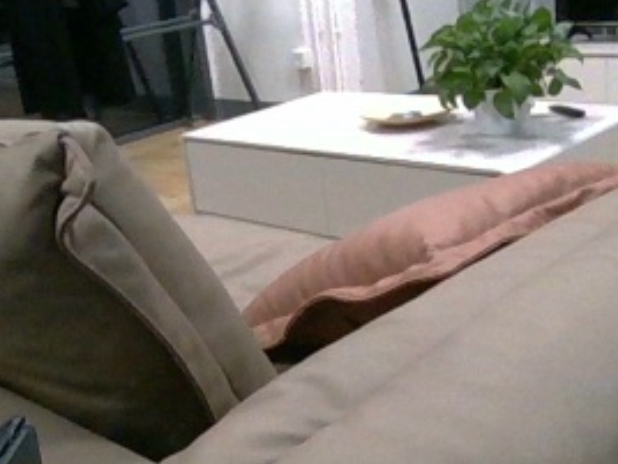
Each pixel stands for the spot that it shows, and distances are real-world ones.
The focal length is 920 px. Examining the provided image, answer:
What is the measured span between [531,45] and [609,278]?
1.51m

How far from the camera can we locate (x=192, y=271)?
659 millimetres

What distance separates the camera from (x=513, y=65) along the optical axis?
82.59 inches

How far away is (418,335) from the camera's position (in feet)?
2.14

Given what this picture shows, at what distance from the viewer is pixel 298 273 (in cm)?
102.0

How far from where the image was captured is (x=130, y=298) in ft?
1.95

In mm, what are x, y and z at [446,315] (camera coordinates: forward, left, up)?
(682, -102, -62)

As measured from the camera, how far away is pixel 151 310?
23.85 inches

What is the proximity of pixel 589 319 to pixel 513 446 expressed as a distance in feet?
0.51

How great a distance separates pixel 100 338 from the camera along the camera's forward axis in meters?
0.62

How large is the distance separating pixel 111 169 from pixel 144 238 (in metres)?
0.05

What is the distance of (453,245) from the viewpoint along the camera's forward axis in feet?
2.92

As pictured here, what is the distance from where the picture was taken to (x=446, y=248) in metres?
0.89

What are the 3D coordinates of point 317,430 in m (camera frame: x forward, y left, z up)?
(0.543, -0.005, -0.118)

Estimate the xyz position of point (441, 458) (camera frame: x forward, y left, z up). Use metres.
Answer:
(0.474, -0.069, -0.118)
